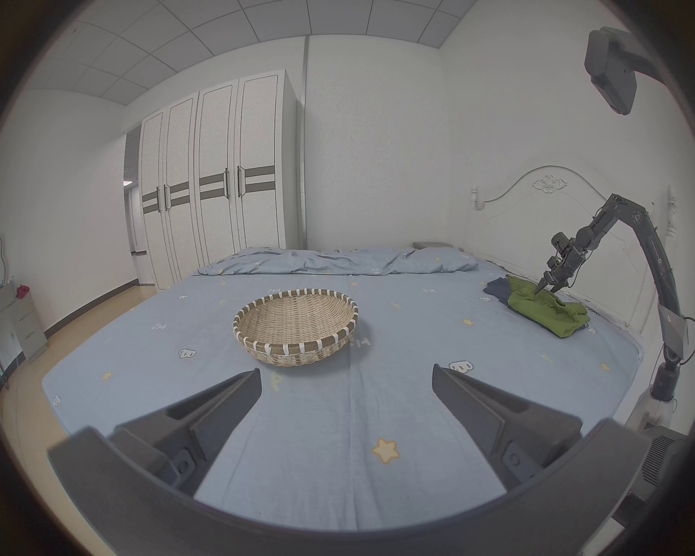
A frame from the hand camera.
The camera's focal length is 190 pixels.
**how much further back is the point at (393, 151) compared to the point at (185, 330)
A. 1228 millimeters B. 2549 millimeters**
A. 1228 millimeters

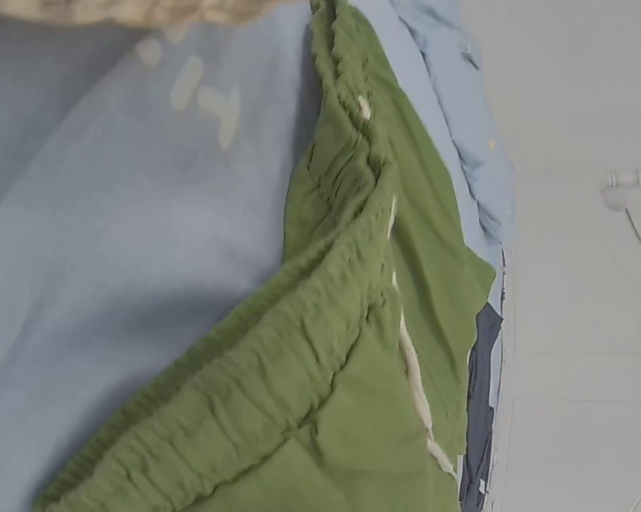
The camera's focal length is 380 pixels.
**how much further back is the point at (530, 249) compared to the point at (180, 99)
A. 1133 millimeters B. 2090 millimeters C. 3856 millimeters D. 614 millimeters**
A. 1133 millimeters

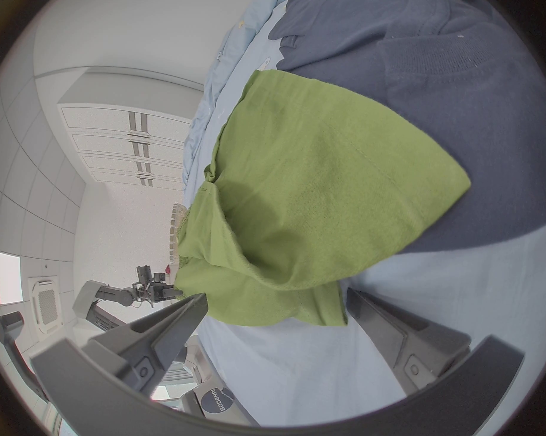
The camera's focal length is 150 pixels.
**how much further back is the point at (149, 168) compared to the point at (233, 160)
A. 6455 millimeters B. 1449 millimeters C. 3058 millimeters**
B. 1449 millimeters

